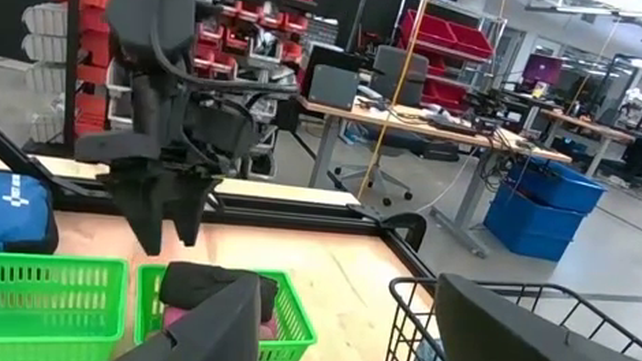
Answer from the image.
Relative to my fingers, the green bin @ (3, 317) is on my left.
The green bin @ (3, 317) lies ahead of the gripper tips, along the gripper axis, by 236 mm.
